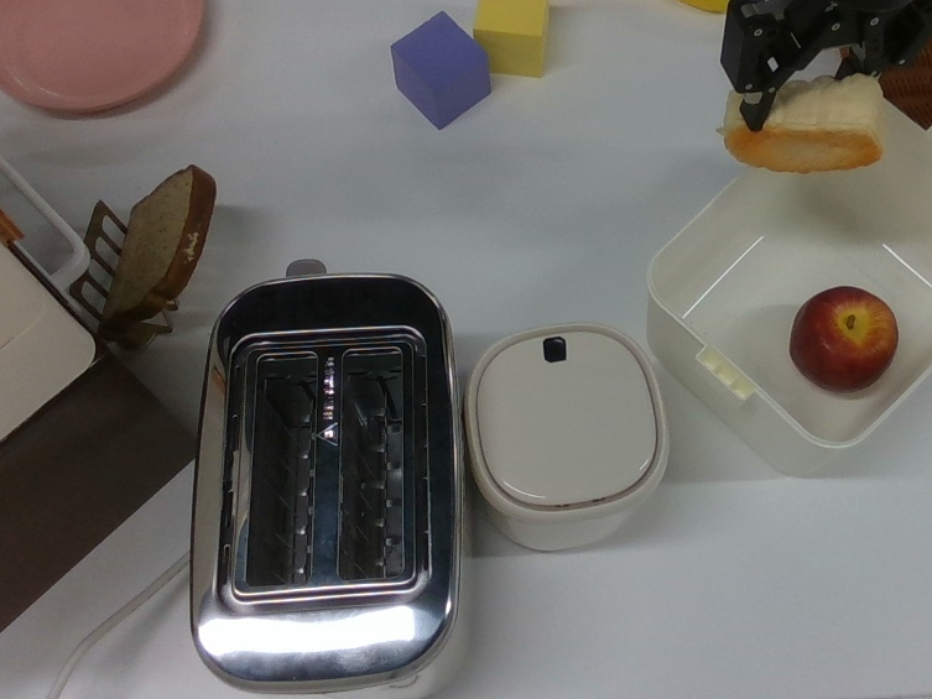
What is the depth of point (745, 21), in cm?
62.9
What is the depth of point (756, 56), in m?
0.65
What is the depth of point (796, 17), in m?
0.63
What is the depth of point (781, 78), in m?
0.68
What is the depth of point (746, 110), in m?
0.70
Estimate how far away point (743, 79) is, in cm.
66.5
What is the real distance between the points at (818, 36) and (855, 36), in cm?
3.4
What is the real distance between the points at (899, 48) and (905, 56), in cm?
0.6
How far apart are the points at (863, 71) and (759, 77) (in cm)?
7.7
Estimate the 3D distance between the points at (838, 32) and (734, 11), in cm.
6.2
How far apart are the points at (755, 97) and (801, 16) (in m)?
0.07
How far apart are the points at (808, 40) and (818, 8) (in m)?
0.02
